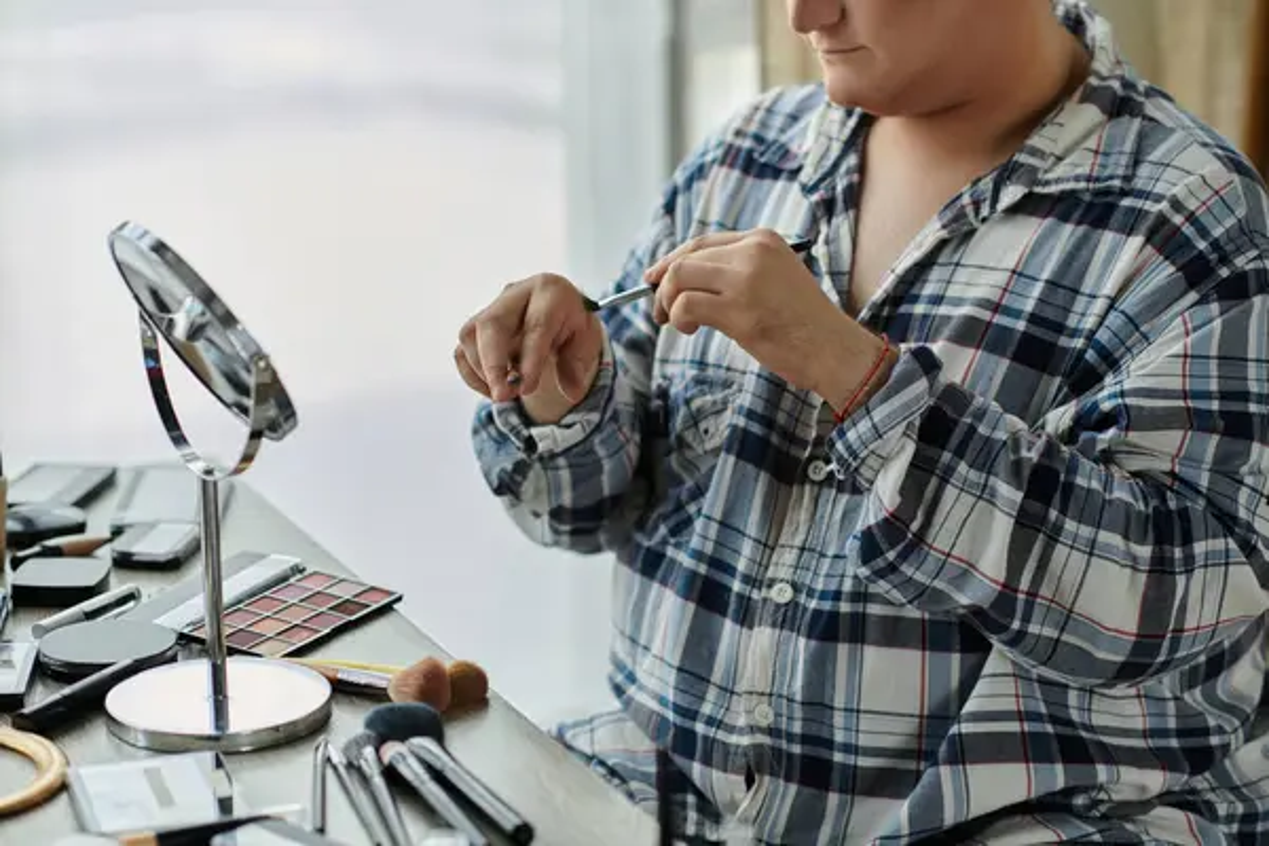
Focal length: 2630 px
Operator: Compute the real length of the mirror stand. Give it in metres.
Robot: 0.29
